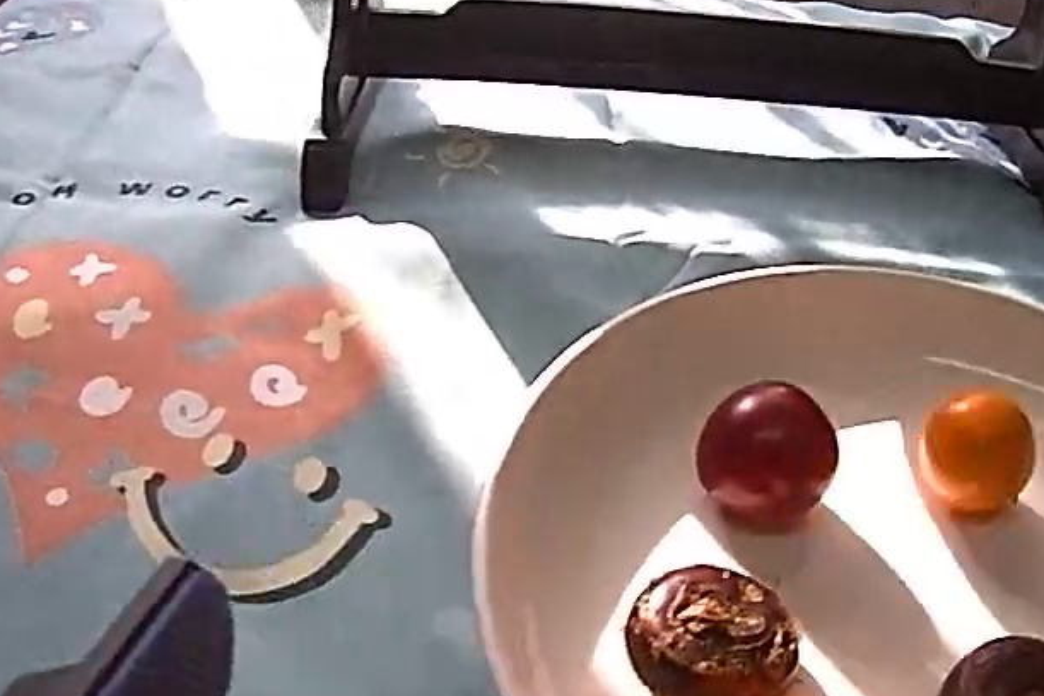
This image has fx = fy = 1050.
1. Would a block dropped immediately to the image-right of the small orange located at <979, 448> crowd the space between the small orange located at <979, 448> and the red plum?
No
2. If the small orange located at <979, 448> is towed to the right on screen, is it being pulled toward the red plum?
No
